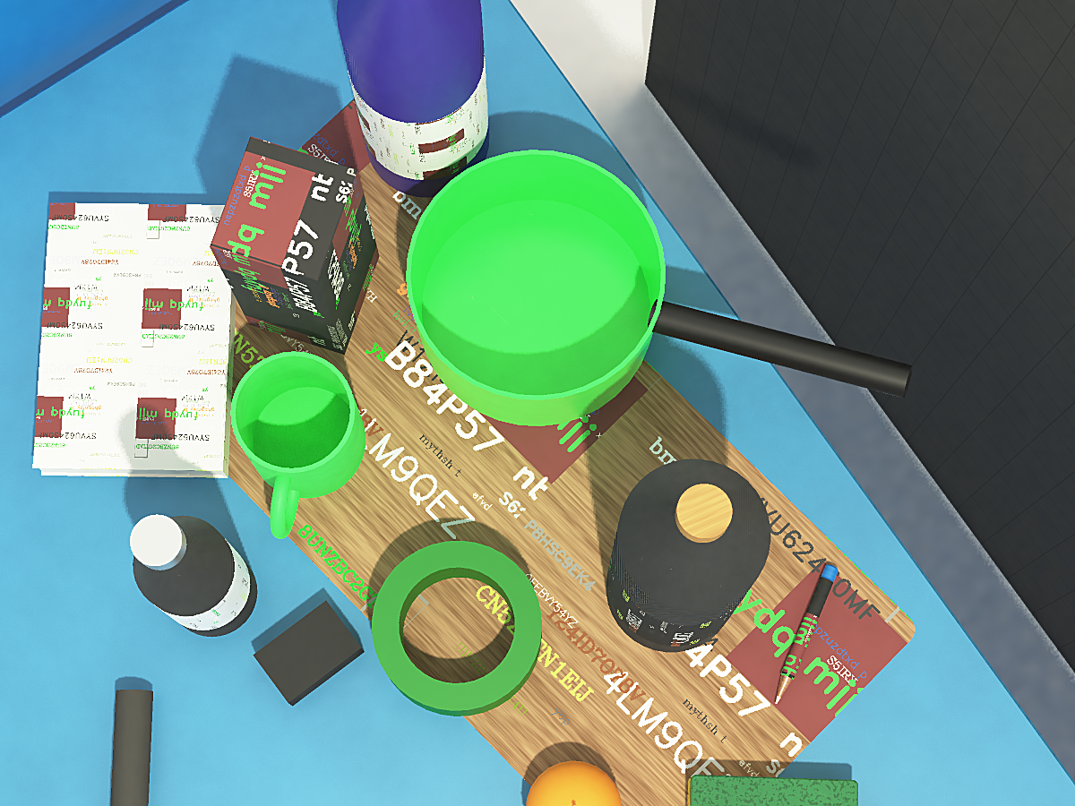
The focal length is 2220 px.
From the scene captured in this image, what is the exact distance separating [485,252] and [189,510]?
0.891 ft

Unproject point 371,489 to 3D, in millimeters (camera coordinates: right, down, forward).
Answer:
(-114, 59, 1517)

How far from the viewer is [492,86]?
1580mm

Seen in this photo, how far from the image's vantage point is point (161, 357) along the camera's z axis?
1509 millimetres

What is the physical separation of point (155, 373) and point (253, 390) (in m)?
0.081

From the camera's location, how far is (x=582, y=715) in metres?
1.484

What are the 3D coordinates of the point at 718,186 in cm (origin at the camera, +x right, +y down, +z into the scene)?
(20.3, -24.3, 248.8)

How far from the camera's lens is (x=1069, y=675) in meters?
2.370

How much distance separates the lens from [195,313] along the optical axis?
4.972 feet

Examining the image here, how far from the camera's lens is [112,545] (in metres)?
1.509

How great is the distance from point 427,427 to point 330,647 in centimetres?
16.8

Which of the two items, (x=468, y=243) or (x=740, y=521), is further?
(x=468, y=243)

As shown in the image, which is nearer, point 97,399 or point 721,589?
point 721,589

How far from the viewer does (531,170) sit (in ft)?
4.920

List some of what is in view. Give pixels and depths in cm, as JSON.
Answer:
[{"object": "block", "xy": [308, 653], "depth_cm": 146.7}]

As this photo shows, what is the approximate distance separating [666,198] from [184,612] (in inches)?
48.47

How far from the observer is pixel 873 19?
176.6cm

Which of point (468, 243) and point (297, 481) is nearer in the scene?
point (297, 481)
